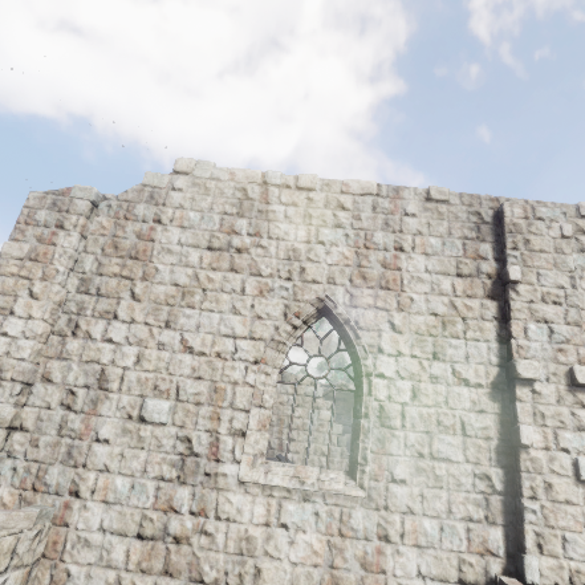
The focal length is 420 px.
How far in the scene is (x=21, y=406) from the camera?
795 centimetres

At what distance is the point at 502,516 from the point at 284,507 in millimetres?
3451

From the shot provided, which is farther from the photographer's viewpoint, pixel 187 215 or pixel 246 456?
pixel 187 215

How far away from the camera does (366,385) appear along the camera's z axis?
7.59 metres

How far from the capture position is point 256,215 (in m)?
8.93

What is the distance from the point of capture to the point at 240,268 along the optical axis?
8534 mm

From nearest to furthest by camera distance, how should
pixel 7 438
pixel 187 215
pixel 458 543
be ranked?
1. pixel 458 543
2. pixel 7 438
3. pixel 187 215

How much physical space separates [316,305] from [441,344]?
2.43 metres

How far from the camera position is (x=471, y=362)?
7.48 meters

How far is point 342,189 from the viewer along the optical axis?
8892 mm

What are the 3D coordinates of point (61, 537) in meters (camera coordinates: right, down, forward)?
(-3.54, 3.79, 7.29)

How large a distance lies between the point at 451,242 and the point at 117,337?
21.9ft

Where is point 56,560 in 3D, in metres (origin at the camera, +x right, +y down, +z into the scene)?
(-3.56, 4.07, 7.20)

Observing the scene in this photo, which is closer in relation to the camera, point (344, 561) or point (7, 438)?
point (344, 561)

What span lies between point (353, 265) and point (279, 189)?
2398 mm

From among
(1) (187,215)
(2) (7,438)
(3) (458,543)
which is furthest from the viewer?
(1) (187,215)

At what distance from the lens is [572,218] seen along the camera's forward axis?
8.28m

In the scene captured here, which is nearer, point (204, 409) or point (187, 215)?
point (204, 409)

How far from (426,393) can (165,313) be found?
5039 millimetres

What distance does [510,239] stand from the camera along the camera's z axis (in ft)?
26.0

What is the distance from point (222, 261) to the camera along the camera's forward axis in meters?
8.61

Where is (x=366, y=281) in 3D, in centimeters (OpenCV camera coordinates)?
(147, -22, 817)

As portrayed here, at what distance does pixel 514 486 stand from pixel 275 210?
6634 millimetres
